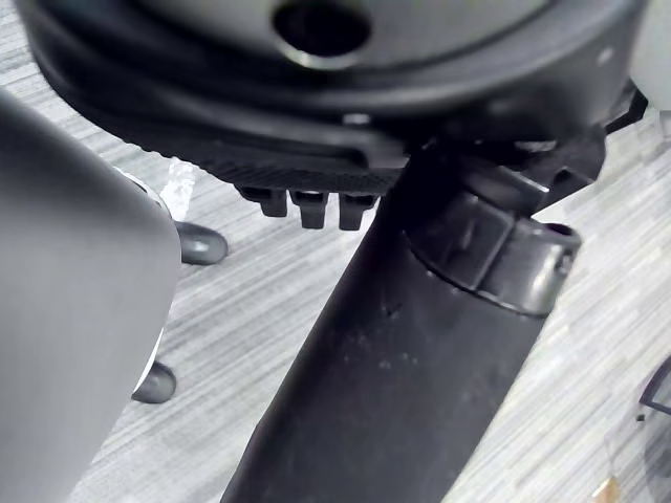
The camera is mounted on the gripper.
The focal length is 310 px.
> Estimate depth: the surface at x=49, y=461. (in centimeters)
13.1 cm
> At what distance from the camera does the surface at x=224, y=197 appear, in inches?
20.7 in
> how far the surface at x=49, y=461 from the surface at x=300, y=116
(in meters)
0.180 m
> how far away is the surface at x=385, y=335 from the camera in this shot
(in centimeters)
6.7 cm
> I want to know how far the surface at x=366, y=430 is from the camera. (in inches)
2.7 in
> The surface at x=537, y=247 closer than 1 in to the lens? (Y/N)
N
